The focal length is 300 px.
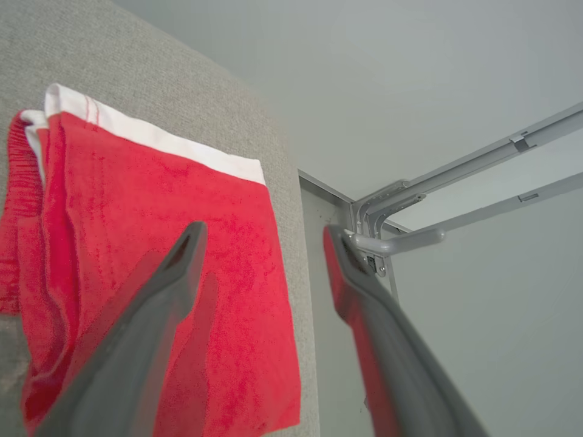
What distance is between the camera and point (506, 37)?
1.673 ft

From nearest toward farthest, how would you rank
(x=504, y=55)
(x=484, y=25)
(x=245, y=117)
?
(x=245, y=117), (x=484, y=25), (x=504, y=55)

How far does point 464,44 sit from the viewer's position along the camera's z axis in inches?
20.42

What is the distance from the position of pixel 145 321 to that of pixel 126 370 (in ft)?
0.038

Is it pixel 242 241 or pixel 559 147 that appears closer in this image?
pixel 242 241

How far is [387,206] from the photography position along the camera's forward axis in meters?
0.858

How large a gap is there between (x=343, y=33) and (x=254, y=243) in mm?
441

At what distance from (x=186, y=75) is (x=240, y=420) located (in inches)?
9.58

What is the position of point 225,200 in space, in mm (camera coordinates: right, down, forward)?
(-47, -13, 207)

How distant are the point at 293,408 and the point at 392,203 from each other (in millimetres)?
728

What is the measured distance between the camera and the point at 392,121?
660mm

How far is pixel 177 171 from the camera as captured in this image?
0.178 metres

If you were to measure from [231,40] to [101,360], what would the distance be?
0.551m

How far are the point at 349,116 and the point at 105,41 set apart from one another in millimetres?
535

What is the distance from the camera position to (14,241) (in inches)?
4.36

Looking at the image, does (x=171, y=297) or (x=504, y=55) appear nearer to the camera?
(x=171, y=297)

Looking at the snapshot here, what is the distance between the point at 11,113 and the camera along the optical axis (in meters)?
0.128

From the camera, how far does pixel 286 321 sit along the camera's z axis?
221mm

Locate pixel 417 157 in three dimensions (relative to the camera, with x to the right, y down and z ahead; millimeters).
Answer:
(311, -153, 765)

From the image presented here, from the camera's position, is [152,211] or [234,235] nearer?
[152,211]

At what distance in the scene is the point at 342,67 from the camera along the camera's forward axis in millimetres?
549

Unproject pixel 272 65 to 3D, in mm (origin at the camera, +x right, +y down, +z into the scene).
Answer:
(-34, -280, 537)

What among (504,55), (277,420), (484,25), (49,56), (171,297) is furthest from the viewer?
(504,55)
